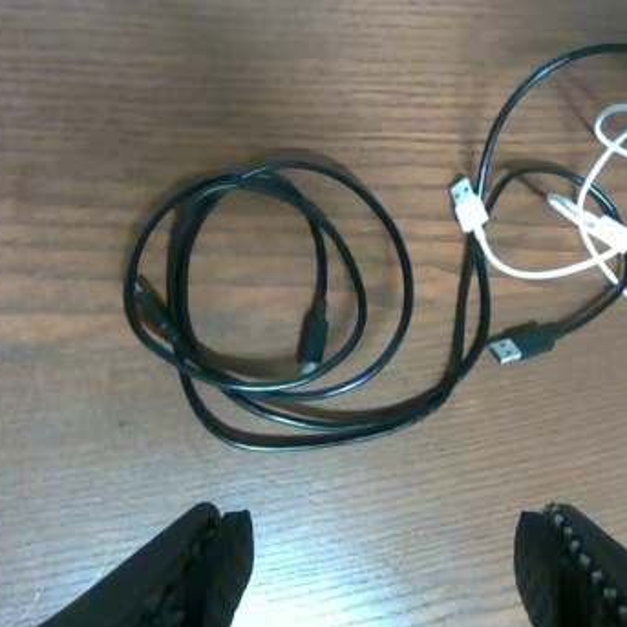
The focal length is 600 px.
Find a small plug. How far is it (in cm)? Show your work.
Position in the image: (315, 328)
Opposite edges: (306, 373), (320, 300)
Apparent span = √((320 - 306)² + (373 - 300)²) = 74 px
Physical span ≈ 3.6 cm
Distance from the camera = focal length × physical span / apparent span = 600 × 3.6 / 74 = 29.2 cm
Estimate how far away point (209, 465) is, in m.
0.267
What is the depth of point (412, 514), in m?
0.293
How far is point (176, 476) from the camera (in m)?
0.263
